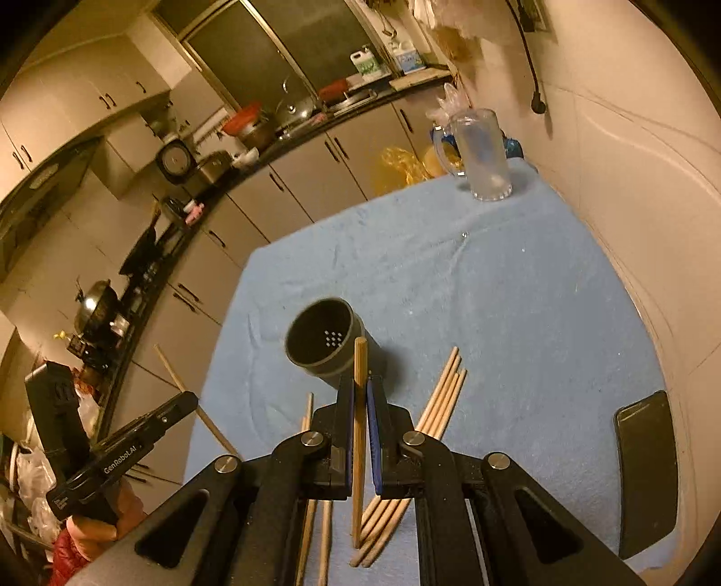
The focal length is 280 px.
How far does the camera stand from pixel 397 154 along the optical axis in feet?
2.203

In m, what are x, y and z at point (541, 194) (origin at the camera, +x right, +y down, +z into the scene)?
(0.319, -0.201, 0.365)

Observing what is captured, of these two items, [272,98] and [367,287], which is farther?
[272,98]

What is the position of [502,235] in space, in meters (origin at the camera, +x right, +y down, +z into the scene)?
(0.218, -0.113, 0.358)

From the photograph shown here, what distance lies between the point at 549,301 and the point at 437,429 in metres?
0.198

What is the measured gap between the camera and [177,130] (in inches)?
56.74

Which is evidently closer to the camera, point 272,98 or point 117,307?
point 117,307

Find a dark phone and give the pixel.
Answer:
[649,473]

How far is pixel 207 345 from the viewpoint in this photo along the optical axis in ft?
3.750

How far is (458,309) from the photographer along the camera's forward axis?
33.0 cm

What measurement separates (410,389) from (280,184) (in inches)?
58.13

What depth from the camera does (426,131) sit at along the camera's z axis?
3.794 ft

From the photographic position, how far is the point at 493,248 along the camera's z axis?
35.4 centimetres

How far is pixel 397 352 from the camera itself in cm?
33.5

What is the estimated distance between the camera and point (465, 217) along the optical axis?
0.414m

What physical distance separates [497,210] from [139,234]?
1879 mm

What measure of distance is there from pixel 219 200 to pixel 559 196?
160.3cm

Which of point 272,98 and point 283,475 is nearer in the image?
point 283,475
